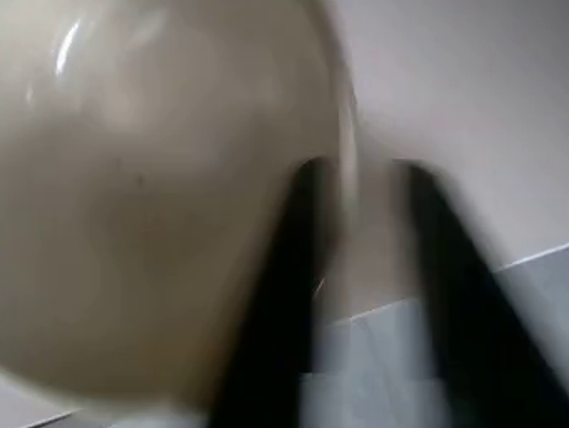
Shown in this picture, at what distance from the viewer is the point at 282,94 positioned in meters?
0.166

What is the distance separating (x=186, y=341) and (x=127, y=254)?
0.038 metres

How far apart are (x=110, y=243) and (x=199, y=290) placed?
0.116 ft

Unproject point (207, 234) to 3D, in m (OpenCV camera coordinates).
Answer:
(-0.024, 0.006, 0.178)

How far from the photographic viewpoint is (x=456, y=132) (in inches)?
7.61

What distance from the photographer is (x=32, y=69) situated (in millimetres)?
174

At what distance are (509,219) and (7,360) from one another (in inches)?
6.38

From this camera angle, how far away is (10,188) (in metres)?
0.178

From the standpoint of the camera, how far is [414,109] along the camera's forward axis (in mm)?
200

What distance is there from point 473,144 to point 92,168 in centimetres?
13.1

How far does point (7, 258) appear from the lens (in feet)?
0.571

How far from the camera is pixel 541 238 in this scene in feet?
0.587

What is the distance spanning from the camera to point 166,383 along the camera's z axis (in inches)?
6.11

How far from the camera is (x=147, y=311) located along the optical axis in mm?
174

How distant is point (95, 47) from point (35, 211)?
5.6 centimetres

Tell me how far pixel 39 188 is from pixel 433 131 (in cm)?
13.6

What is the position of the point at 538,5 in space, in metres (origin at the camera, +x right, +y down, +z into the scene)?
(0.091, -0.075, 0.186)

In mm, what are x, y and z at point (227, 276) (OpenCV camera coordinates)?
(-17, 19, 171)
